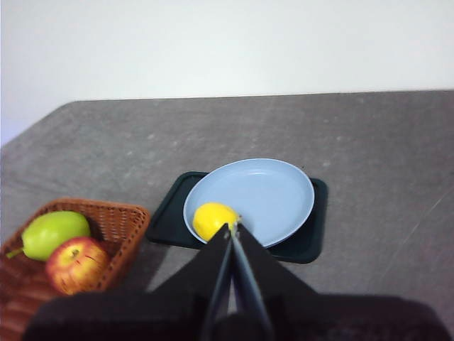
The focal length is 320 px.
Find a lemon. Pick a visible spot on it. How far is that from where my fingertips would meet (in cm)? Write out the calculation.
Where the fingertips would meet: at (235, 246), depth ~ 12.3 cm
Lemon: at (212, 219), depth ~ 42.4 cm
Forward = object depth - fingertip depth = 42.4 - 12.3 = 30.1 cm
Right of the fingertips ~ -2.8 cm
Down from the fingertips ~ 3.7 cm
Distance = sqrt(forward**2 + right**2 + down**2) = sqrt(30.1**2 + (-2.8)**2 + 3.7**2) = 30.5 cm
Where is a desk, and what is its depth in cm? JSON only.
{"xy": [368, 136], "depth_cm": 60.9}
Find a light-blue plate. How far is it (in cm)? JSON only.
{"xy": [266, 195], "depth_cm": 51.0}
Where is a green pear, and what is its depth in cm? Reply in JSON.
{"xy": [53, 234], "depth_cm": 42.8}
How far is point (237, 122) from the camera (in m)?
0.731
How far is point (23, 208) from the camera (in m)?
0.606
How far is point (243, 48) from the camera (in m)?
0.763
